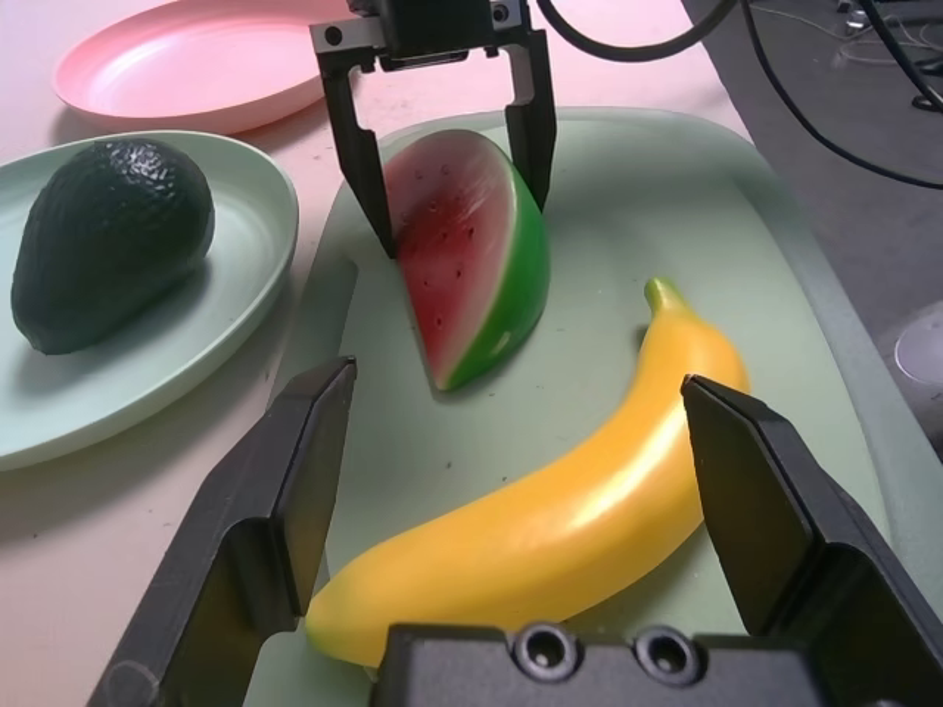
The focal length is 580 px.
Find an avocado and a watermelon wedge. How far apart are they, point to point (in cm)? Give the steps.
Avocado: at (120, 224), depth ≈ 21.3 cm
Watermelon wedge: at (473, 254), depth ≈ 22.5 cm
Offset across the image ≈ 13.0 cm
Depth offset = 22.5 − 21.3 = 1.2 cm
Distance = √(offset across the image² + depth offset²) = √(13.0² + 1.2²) = 13.1 cm
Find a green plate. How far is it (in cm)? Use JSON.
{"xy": [64, 404], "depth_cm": 21.7}
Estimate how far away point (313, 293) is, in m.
0.25
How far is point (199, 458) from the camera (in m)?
0.20
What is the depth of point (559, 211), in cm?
28.1
